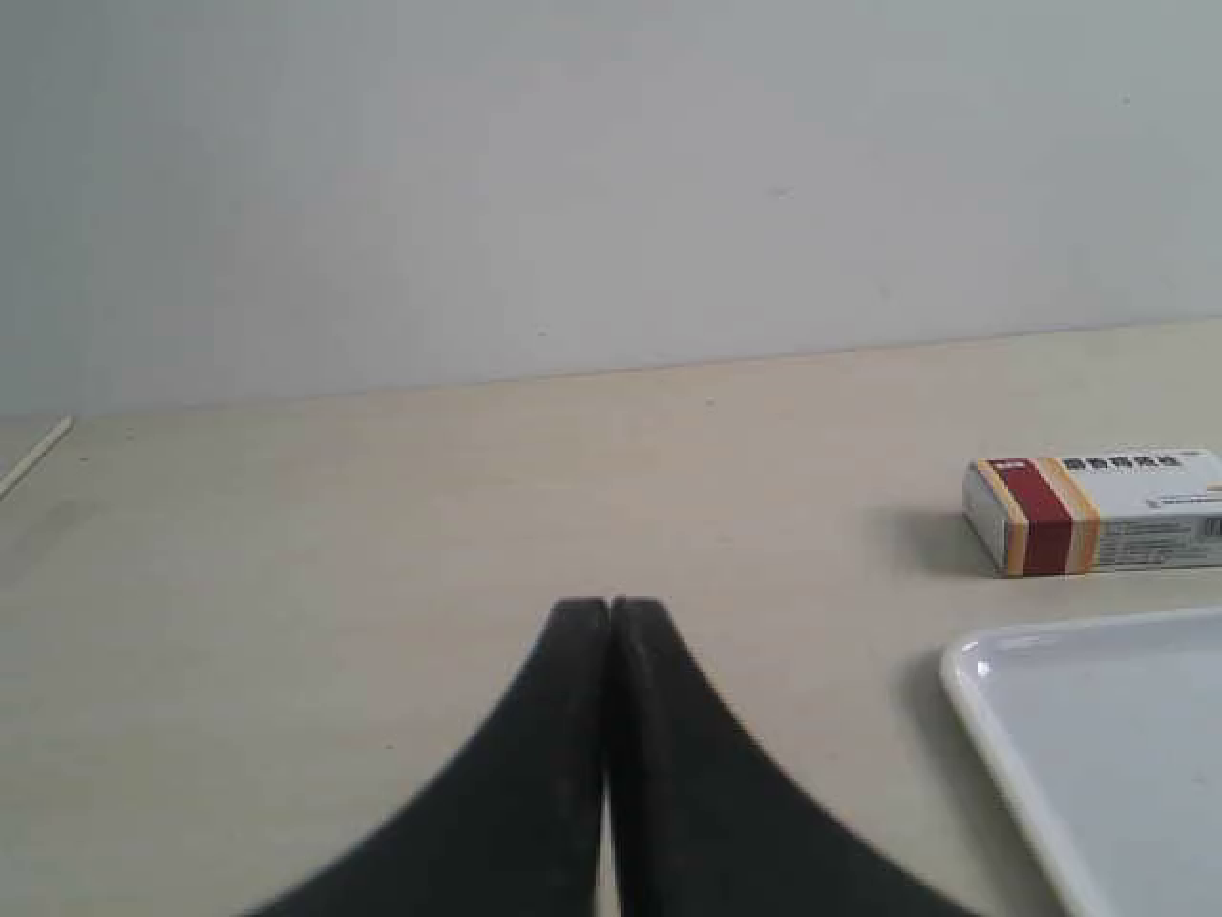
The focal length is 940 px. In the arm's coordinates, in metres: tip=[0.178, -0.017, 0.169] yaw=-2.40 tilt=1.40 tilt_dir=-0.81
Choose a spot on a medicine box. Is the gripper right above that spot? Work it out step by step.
Medicine box: at (1100, 512)
Spot straight below the gripper: below the picture
Error right in the picture ≈ 0.206 m
Error up in the picture ≈ 0.262 m
Picture right, in the arm's axes = (cos(yaw), sin(yaw)) = (cos(-2.40), sin(-2.40)) = (-0.737, -0.675)
Picture up, in the arm's axes = (-sin(yaw), cos(yaw)) = (0.675, -0.737)
Move = error right × picture right + error up × picture up = 0.206 × (-0.737, -0.675) + 0.262 × (0.675, -0.737) = (0.025, -0.332) m
Goal = tip + move = (0.178, -0.017) + (0.025, -0.332) = (0.203, -0.349) m
Length of the move = √(0.025² + (-0.332)²) = 0.333 m
Lined up (within 0.02 m)? 0.333 ≥ 0.02, so no
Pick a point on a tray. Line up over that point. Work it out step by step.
Tray: at (991, 698)
Spot straight below the gripper: below the picture
Error right in the picture ≈ 0.131 m
Error up in the picture ≈ 0.177 m
Picture right, in the arm's axes = (cos(yaw), sin(yaw)) = (cos(-2.40), sin(-2.40)) = (-0.737, -0.675)
Picture up, in the arm's axes = (-sin(yaw), cos(yaw)) = (0.675, -0.737)
Move = error right × picture right + error up × picture up = 0.131 × (-0.737, -0.675) + 0.177 × (0.675, -0.737) = (0.023, -0.219) m
Goal = tip + move = (0.178, -0.017) + (0.023, -0.219) = (0.201, -0.236) m
Length of the move = √(0.023² + (-0.219)²) = 0.220 m
Lined up before moving (within 0.02 m)? 0.220 ≥ 0.02, so no
